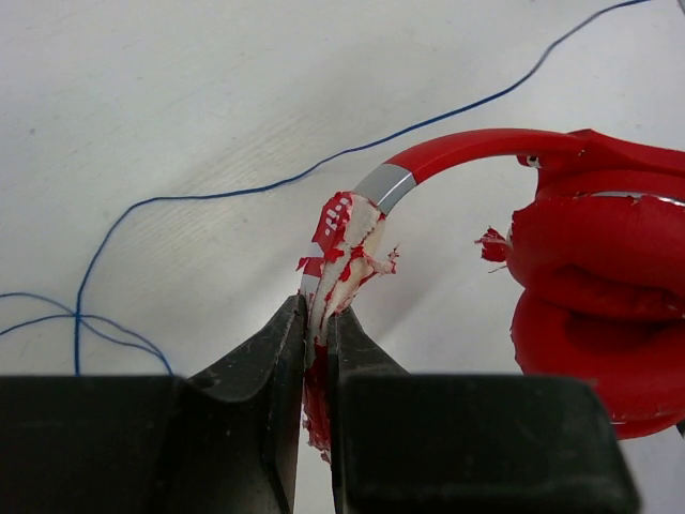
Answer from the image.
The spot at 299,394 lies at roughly 13 centimeters from the camera.
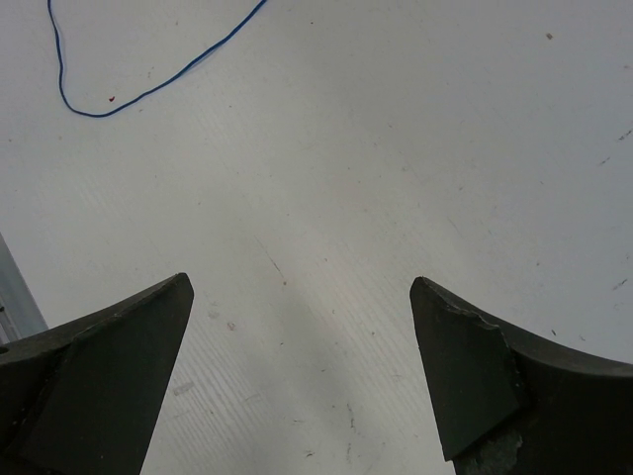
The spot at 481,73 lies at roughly 34 centimeters from the camera.
